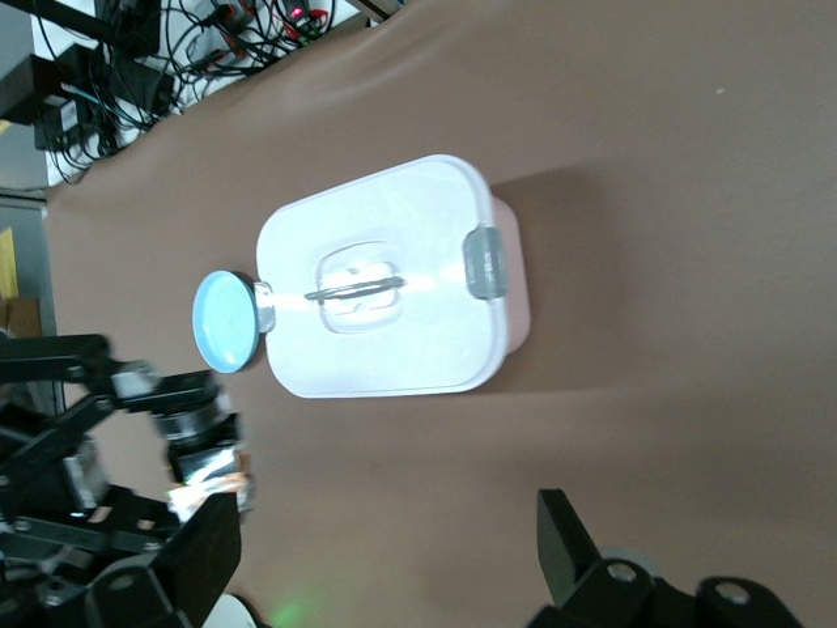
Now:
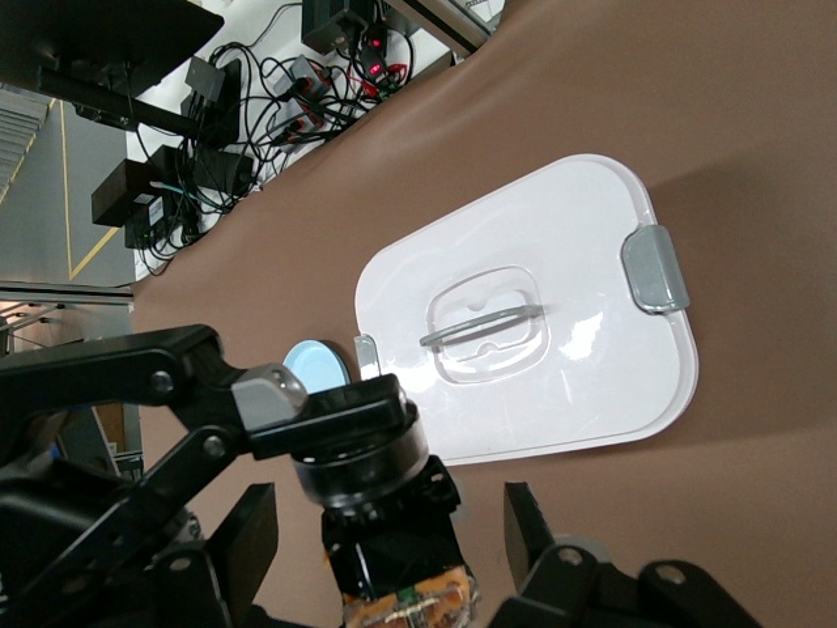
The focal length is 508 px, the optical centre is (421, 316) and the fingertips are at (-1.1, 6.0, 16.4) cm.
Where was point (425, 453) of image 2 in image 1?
[224, 412]
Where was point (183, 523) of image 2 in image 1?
[82, 442]
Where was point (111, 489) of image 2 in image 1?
[40, 421]
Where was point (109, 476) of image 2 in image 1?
[38, 413]
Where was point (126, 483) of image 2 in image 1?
[49, 418]
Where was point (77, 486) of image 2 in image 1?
[20, 417]
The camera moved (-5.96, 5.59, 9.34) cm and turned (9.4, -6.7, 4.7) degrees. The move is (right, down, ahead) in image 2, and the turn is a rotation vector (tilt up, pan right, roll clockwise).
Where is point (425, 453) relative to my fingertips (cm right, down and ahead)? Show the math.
Match in image 1: (224, 412)
Lens distortion: small
Corrected for the turn = (224, 412) rotated by (-9.4, 6.7, -4.7) degrees = (294, 510)
Disparity in x = 294 − 425 = -131 px
Pixels from centre = 294 − 421 = -127 px
Depth = (focal length × move right − pixels from centre × move ahead) / disparity = (508 × (-5.96) − (-127) × 9.34) / (-131) = (-3027.68 − (-1186.18)) / (-131) = -1841.5 / (-131) = 14.1 cm
Right of the camera = (x − centre x) × depth / focal length = (425 − 421) × 14.1 / 508 = 0.1 cm
Down from the camera = (y − centre y) × depth / focal length = (453 − 316) × 14.1 / 508 = 3.8 cm
From the fingertips = (right, down, depth) − fingertips = (0.1, 3.8, 14.1) − (-1.1, 6.0, 16.4) = (1.2, -2.2, -2.3) cm
Is that point where the fingertips would close? no
